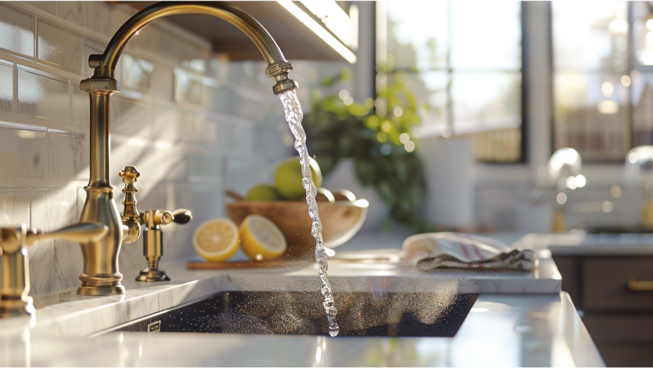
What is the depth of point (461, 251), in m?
1.097
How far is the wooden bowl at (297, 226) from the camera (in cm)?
122.4
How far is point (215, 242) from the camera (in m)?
1.111
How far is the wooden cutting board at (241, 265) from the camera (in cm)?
110.4
